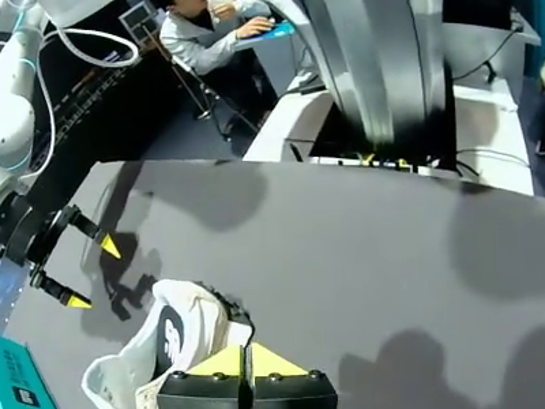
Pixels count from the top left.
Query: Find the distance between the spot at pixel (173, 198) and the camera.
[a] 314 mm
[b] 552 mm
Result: b
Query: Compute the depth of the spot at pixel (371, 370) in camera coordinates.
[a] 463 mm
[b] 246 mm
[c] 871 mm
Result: b
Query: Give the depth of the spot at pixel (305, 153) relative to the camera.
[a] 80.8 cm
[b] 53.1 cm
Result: a
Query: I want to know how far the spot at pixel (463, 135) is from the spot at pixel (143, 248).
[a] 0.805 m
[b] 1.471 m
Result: a
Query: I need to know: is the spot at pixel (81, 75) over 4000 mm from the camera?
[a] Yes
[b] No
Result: b
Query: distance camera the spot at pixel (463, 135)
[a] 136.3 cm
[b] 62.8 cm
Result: b
